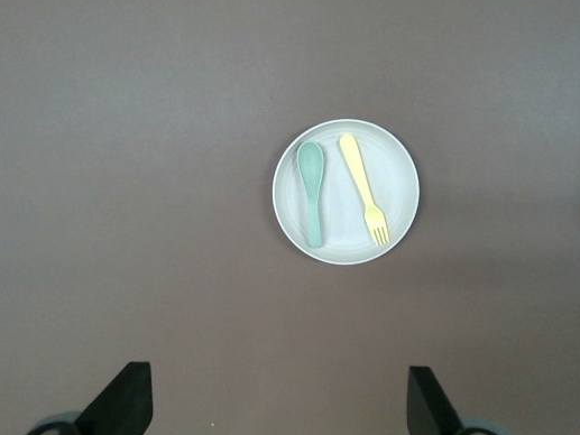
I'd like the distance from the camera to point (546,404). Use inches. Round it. Point (546,404) sits about 25 inches away.
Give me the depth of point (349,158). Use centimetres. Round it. Close to 60 centimetres.
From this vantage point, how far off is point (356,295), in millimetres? Maybe 640 millimetres.
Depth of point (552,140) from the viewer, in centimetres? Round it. About 58 centimetres.
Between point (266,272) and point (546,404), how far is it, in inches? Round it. Approximately 19 inches.
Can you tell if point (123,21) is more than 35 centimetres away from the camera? Yes.
